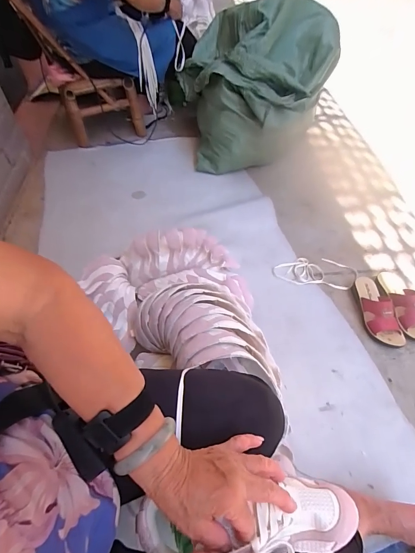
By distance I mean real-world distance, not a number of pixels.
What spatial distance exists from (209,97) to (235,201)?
0.37m

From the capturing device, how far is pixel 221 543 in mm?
276

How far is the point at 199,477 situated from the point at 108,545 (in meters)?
0.12

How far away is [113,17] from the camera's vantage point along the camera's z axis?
1165 millimetres

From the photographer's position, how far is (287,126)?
1132mm

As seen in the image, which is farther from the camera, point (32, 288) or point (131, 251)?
point (131, 251)

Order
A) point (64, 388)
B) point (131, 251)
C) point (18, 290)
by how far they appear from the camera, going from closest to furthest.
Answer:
1. point (18, 290)
2. point (64, 388)
3. point (131, 251)

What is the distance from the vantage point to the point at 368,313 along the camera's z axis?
84.9 cm

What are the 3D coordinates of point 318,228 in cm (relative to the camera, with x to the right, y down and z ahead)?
(39.0, -15.7, 110.3)

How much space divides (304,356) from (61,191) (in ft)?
3.92

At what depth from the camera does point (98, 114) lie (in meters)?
1.39

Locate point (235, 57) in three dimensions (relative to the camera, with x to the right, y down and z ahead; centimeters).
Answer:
(9.8, -70.5, 110.0)

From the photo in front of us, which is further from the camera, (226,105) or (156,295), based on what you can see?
(226,105)

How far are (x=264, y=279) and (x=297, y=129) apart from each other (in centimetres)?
56.6

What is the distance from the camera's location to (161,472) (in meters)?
0.27

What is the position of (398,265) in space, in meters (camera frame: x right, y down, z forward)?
(0.620, -0.029, 1.008)

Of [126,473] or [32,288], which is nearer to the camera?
[32,288]

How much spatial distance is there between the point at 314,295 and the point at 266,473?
0.69 m

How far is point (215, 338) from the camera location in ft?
1.76

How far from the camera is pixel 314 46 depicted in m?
1.19

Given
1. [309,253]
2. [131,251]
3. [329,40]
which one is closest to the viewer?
[131,251]

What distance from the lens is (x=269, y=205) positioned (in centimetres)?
112.7

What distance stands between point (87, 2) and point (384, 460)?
1.51 metres
